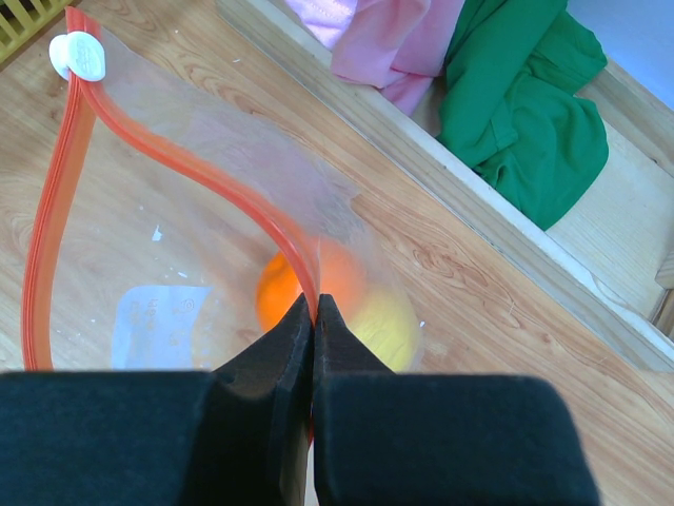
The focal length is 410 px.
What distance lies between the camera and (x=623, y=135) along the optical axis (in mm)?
471

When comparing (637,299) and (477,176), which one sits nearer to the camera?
(477,176)

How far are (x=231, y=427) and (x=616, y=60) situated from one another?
0.633 metres

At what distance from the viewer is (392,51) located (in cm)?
31.2

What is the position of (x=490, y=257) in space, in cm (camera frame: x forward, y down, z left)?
(41.3, 0.8, -15.8)

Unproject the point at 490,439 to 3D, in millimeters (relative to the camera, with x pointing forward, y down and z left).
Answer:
(30, 14, -12)

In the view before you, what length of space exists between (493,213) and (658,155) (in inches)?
10.10

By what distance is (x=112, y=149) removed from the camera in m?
0.365

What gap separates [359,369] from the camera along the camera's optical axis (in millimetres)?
80

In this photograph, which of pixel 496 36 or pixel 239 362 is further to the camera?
pixel 496 36

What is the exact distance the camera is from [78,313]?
332 millimetres

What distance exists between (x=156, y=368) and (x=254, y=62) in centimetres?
30.2

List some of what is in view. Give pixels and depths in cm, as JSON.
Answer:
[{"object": "bag", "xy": [159, 254], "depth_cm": 35.4}]

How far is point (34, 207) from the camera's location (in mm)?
343

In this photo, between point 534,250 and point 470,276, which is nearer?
point 534,250

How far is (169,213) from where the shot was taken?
1.191 ft

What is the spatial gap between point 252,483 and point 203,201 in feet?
1.132

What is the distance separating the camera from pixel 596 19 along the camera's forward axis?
0.480 m
